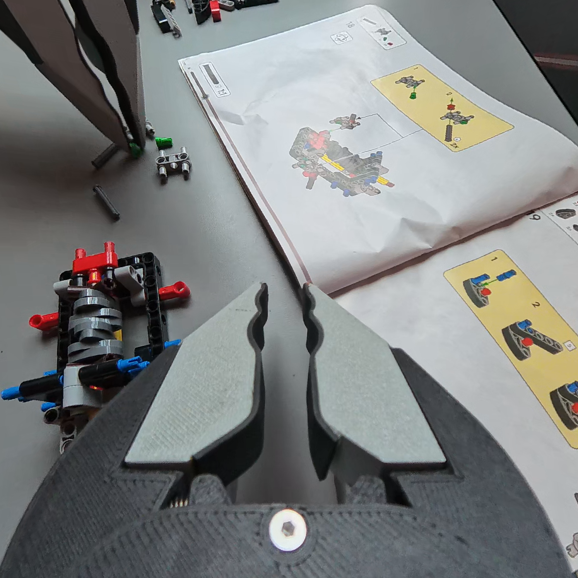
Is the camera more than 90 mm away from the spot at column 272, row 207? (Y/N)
Y
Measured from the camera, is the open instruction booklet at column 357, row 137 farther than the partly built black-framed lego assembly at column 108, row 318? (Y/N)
Y
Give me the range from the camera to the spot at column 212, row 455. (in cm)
Around 6.2 cm
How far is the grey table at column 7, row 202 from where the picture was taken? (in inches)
Around 8.9 in
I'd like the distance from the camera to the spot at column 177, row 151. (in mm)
Around 244 mm
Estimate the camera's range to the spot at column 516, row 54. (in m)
Around 0.279 m
